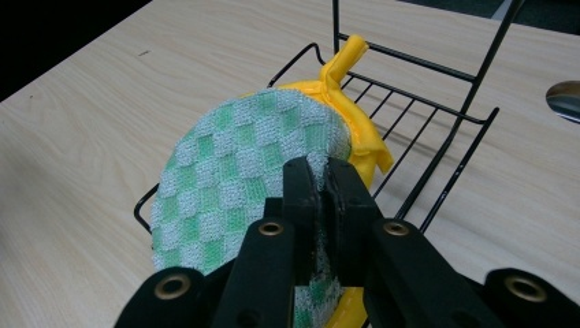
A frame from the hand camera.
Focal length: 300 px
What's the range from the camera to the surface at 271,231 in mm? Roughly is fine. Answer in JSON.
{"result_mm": 72}

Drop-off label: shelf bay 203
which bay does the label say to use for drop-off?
The label says to use shelf bay 203.

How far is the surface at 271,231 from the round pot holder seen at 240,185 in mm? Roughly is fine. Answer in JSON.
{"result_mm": 59}

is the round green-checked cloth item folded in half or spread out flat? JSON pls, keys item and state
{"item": "round green-checked cloth item", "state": "spread out flat"}

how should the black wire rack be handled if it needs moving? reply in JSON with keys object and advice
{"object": "black wire rack", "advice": "lift it by the outer frame and avoid bending the thin wires"}

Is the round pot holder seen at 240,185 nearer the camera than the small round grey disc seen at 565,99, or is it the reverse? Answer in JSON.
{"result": "round pot holder"}

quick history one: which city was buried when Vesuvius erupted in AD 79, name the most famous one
Pompeii was the most famous city buried by that eruption.

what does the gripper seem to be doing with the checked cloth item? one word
Grasping

